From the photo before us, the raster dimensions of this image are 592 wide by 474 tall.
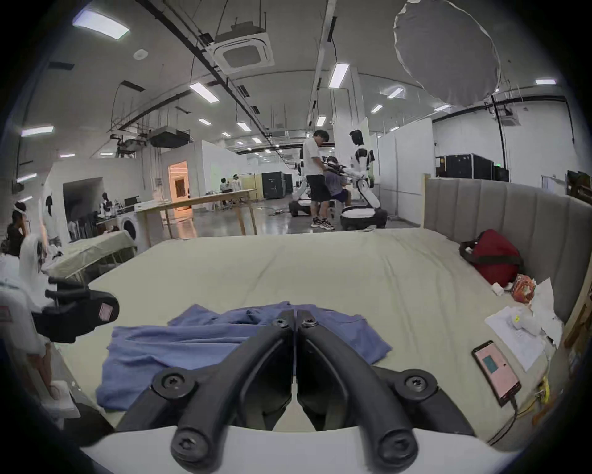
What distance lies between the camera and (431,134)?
1741 mm

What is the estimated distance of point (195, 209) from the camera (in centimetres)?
667.2

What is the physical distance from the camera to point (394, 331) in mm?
306

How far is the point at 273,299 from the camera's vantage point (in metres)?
0.470

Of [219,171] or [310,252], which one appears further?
[219,171]

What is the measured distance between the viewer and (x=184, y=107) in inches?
208.45

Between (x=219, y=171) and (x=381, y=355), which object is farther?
(x=219, y=171)

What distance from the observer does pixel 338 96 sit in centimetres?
465.0

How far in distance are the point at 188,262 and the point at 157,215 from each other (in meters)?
2.369

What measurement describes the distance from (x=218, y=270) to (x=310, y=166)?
2320 mm

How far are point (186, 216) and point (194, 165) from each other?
2108 millimetres

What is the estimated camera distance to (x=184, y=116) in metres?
5.845

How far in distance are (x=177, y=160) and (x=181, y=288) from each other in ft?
26.249

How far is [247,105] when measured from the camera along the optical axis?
640.1 cm

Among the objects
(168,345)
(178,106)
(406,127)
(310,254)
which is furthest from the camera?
(178,106)

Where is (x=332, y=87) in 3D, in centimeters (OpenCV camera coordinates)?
(95.3, -391.8, 340.4)

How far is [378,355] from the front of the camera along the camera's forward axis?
251mm

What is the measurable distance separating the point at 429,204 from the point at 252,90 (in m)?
7.841

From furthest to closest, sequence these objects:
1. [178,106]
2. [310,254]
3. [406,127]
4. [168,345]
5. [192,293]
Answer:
[178,106] → [406,127] → [310,254] → [192,293] → [168,345]

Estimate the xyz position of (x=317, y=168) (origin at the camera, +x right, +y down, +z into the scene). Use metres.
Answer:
(0.324, -1.050, 2.550)

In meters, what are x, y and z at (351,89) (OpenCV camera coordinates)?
(1.930, -5.159, 4.471)

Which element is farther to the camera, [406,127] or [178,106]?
[178,106]

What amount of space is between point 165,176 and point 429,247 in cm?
892.3
